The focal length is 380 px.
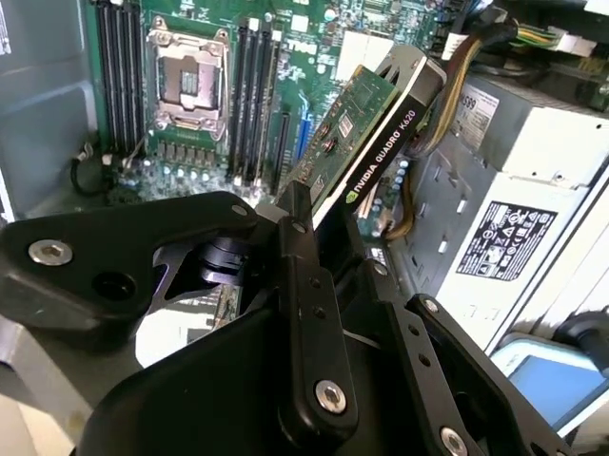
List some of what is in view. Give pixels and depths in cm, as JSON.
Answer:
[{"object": "gpu", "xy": [366, 124], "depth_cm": 13.9}]

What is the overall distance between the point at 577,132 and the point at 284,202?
0.21m

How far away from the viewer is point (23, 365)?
0.06 meters

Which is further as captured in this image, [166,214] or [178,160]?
[178,160]

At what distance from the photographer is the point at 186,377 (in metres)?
0.06

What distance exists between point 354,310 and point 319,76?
0.29m

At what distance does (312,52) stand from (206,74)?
0.10 metres

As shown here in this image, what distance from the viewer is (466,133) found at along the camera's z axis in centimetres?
30.3

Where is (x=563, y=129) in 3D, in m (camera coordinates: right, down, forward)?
(0.163, -0.061, 0.234)

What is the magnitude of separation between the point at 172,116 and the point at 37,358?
1.152 ft

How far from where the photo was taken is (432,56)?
0.34 metres

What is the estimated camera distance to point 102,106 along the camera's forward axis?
1.212 feet

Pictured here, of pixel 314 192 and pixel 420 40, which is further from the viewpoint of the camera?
pixel 420 40

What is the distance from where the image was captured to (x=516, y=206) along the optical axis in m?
0.26

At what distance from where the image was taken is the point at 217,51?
33.9cm

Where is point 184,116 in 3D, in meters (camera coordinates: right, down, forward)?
(-0.118, -0.110, 0.370)

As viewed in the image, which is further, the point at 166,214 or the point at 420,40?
the point at 420,40

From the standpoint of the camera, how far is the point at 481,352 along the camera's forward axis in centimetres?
10.0
